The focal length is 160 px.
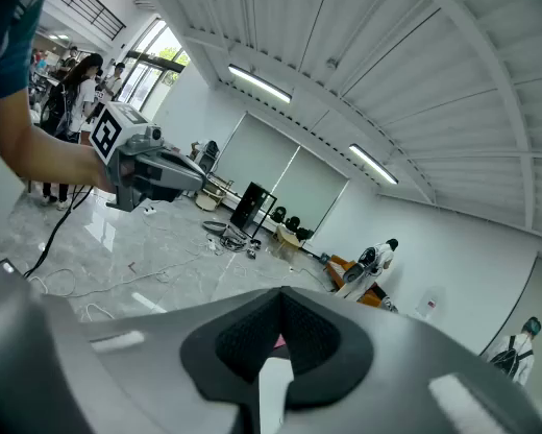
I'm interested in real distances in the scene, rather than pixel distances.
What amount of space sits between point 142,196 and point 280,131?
4.582 m

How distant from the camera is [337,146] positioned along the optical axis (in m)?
3.813

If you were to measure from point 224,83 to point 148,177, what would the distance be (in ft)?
17.289

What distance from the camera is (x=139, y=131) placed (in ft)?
0.604

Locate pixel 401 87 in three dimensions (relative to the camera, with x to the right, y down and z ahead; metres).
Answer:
(1.408, -1.400, 1.077)

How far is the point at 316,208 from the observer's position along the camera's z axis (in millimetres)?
4783

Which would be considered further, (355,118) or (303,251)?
(303,251)

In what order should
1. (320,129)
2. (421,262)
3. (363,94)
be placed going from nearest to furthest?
(363,94)
(421,262)
(320,129)

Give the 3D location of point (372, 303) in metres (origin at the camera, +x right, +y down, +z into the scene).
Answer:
(1.914, 1.667, 2.488)

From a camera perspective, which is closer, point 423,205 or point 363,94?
point 363,94

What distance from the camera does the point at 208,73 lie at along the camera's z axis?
302.7cm

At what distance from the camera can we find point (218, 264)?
7.280 ft

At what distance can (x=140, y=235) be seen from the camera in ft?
5.664

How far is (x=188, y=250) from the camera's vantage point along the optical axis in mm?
2083

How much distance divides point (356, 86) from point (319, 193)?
332.3cm

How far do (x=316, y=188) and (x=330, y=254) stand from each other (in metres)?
2.248

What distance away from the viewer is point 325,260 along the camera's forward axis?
482.6 cm

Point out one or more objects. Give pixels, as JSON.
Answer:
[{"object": "pink towel", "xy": [278, 342]}]
